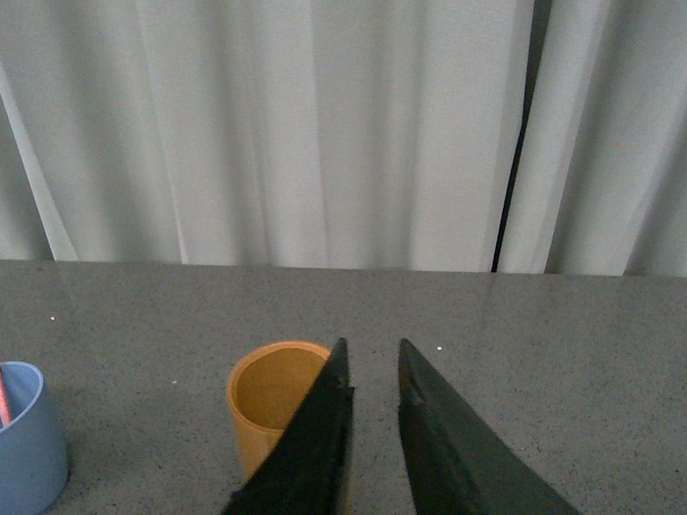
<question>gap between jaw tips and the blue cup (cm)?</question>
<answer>33.3 cm</answer>
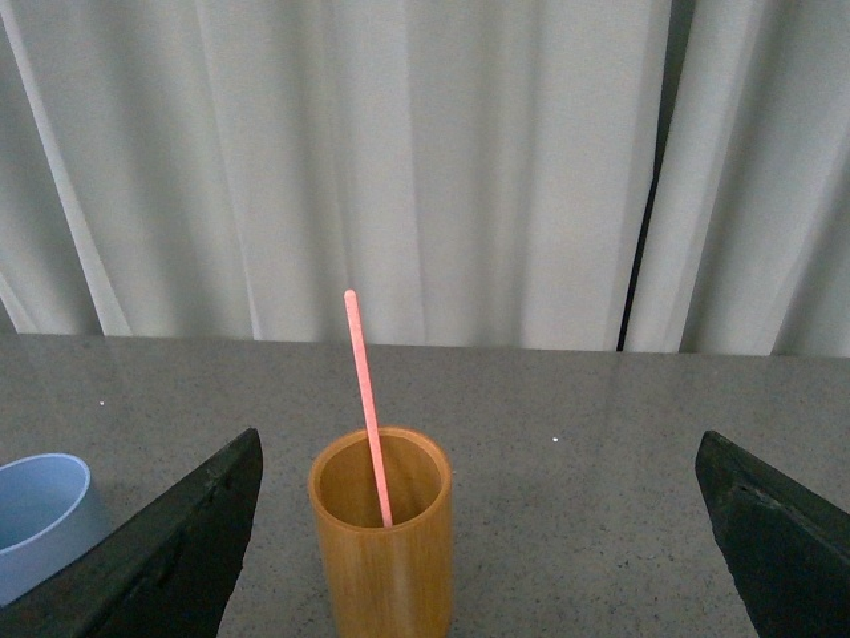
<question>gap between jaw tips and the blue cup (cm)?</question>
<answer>31.7 cm</answer>
